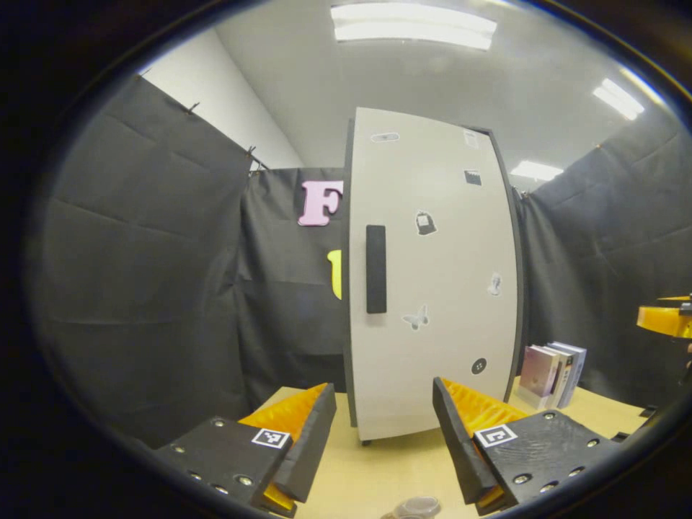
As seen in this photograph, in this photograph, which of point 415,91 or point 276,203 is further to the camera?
point 415,91

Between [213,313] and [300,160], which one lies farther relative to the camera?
[300,160]

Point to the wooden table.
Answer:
(384, 468)

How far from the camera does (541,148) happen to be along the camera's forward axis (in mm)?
1734

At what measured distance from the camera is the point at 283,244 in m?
1.233

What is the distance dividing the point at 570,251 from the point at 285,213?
1.663 meters

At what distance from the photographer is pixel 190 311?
31.71 inches

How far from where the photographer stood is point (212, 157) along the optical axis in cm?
97.7

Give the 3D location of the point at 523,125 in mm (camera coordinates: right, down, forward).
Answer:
(1827, -1681, 1494)

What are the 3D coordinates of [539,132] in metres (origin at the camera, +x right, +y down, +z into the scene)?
(2.080, -1.652, 1.487)

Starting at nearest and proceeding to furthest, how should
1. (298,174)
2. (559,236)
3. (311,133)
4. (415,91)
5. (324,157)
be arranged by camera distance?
(559,236) < (298,174) < (415,91) < (311,133) < (324,157)

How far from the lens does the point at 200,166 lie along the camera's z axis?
0.897m

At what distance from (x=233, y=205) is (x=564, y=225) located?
1918mm

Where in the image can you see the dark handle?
[375,268]

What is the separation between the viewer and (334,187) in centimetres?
140.2

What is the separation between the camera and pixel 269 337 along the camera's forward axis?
41.49 inches

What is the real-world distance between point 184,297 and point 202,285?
12.5cm

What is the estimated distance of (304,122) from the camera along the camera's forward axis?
2389 mm

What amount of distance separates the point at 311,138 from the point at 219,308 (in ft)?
9.098
